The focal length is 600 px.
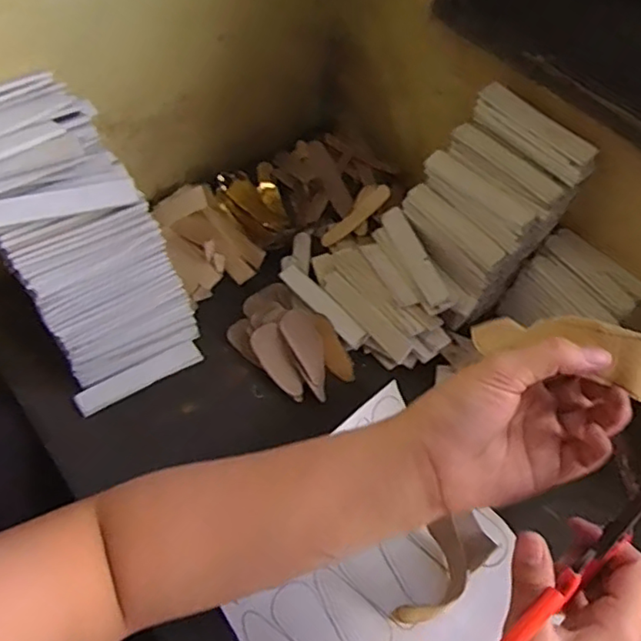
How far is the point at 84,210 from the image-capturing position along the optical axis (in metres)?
0.463

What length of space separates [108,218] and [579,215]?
395 millimetres

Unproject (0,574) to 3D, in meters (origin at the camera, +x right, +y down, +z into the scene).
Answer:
(-0.158, 0.125, 0.299)

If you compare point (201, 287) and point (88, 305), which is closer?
point (88, 305)

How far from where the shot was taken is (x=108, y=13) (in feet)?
1.571

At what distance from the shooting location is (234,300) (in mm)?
572

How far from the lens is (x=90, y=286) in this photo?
1.588ft

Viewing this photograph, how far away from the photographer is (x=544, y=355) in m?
0.297

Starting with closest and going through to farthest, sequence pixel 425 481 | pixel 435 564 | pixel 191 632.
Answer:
pixel 425 481
pixel 191 632
pixel 435 564

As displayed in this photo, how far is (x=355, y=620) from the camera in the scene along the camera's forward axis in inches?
17.09

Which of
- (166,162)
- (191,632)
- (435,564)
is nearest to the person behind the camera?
(191,632)

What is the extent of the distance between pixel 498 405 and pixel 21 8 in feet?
1.408

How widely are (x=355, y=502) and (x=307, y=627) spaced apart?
17.2 cm

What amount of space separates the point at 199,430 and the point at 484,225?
301mm

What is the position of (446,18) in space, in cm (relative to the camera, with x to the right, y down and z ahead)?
(11.4, -27.3, 53.5)

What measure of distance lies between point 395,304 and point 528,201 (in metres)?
0.141

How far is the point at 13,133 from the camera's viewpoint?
442mm

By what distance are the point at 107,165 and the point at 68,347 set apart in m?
0.149

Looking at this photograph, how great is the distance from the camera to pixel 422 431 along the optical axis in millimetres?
307

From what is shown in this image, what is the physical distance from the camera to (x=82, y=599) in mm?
314

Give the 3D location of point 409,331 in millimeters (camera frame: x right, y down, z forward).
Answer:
(78, 9, 524)

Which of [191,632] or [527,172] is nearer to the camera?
[191,632]
